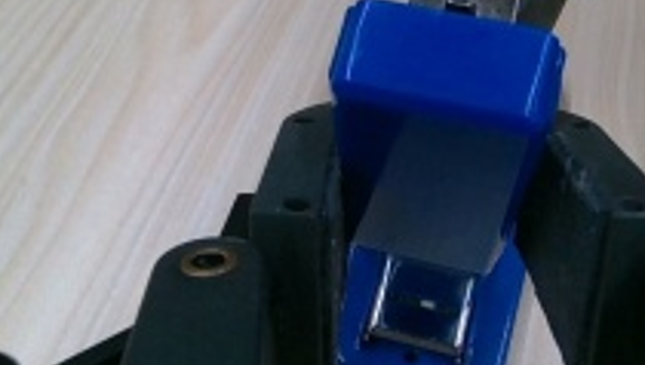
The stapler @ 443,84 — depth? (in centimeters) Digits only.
7.9
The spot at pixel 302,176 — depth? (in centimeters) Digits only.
8.7
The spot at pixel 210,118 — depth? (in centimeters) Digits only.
24.3
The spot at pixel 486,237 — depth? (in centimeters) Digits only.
9.7
